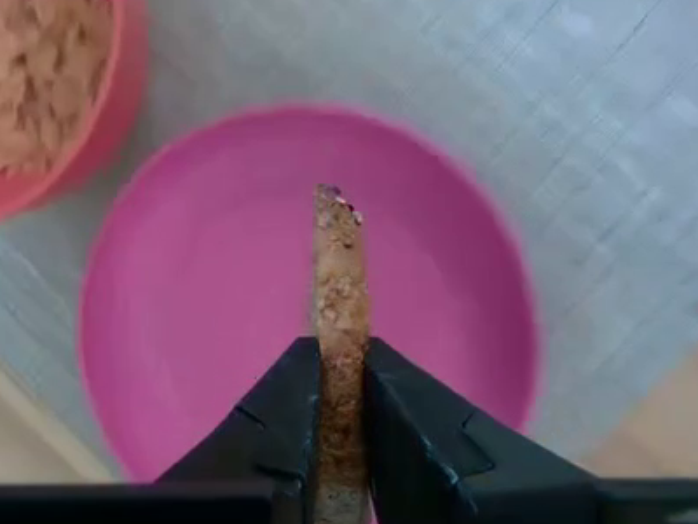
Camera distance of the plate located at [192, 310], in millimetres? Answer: The plate located at [192, 310] sits about 258 mm away.
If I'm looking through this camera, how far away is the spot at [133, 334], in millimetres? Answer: Maybe 254 mm.
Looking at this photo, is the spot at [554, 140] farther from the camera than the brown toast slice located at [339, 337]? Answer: yes
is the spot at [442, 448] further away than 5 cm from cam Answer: yes
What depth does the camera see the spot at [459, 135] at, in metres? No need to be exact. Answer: Its depth is about 0.25 m.
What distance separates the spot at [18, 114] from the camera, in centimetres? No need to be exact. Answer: 25 cm from the camera.
